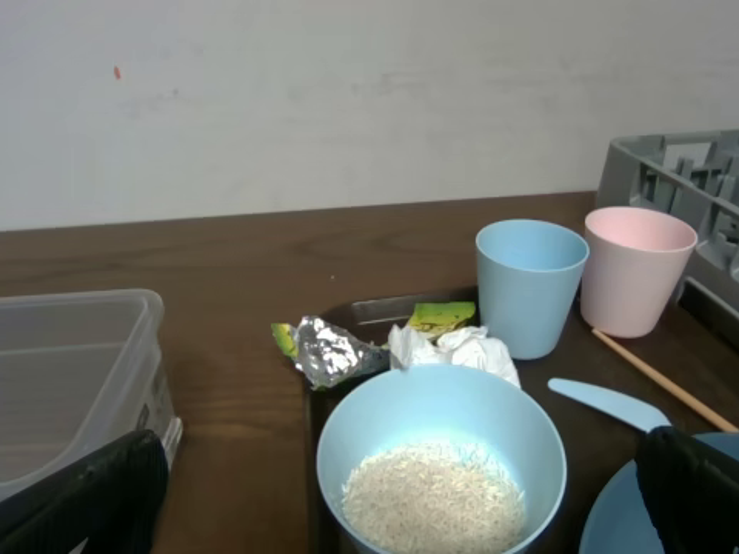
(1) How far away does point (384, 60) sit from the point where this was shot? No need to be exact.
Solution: 54 centimeters
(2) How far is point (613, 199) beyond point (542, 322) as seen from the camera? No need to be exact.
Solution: 16 centimeters
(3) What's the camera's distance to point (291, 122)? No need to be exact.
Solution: 56 centimeters
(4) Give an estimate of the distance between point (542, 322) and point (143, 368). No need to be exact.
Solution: 24 centimeters
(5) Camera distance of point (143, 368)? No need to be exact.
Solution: 25 centimeters
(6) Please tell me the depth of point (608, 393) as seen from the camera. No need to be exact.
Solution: 31 centimeters
